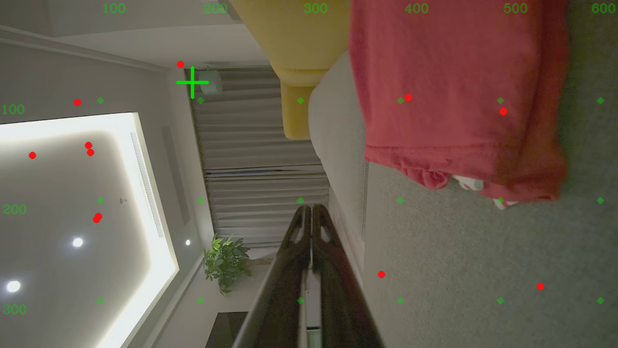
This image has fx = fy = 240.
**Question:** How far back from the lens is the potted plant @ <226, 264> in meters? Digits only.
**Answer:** 3.39

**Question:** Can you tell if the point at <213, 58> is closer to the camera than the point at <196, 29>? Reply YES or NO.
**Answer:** NO

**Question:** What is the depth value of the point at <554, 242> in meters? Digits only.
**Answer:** 0.11

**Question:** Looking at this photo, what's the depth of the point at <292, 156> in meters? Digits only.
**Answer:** 3.78

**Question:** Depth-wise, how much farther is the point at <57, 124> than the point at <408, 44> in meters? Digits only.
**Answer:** 1.60

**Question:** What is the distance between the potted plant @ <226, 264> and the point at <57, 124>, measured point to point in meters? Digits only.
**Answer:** 2.38

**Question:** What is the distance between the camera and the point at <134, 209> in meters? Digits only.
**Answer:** 2.58

